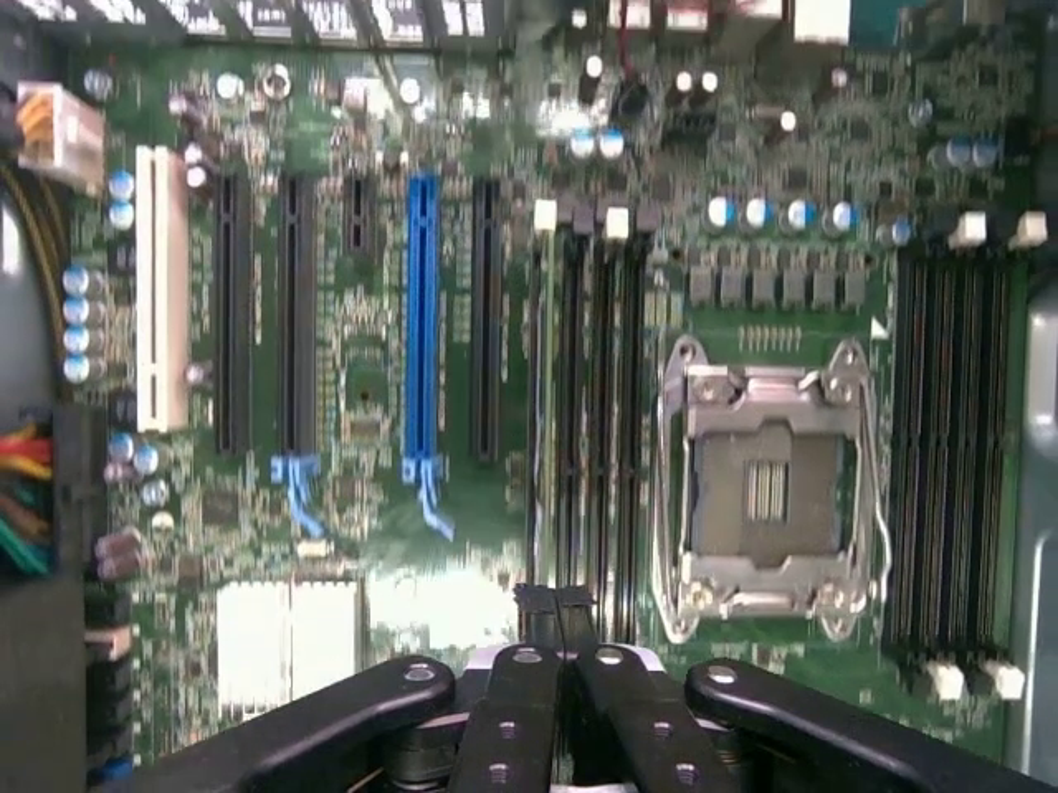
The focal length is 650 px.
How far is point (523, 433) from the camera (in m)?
0.219
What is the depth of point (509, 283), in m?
0.216
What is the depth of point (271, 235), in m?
0.213
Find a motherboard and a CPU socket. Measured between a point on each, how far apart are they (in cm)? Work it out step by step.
Motherboard: pixel (633, 314), depth ≈ 21.6 cm
CPU socket: pixel (769, 450), depth ≈ 21.9 cm
Difference in the image plane ≈ 6.5 cm
Depth difference = 21.9 − 21.6 = 0.3 cm
Total distance = √(difference in the image plane² + depth difference²) = √(6.5² + 0.3²) = 6.5 cm
